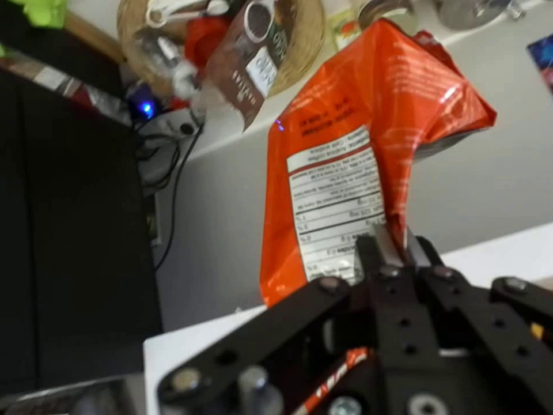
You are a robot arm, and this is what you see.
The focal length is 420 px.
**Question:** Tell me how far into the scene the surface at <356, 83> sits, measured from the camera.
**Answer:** The surface at <356, 83> sits about 173 mm away.

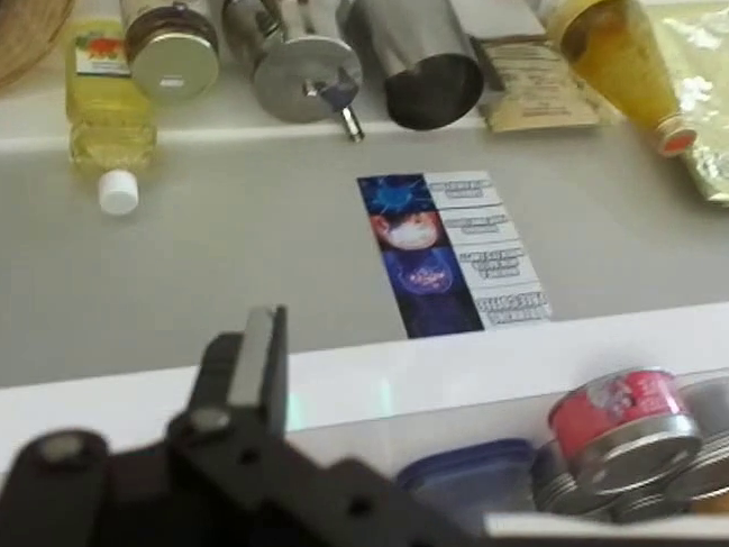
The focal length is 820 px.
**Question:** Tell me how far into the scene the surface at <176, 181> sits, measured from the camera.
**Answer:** The surface at <176, 181> sits about 728 mm away.

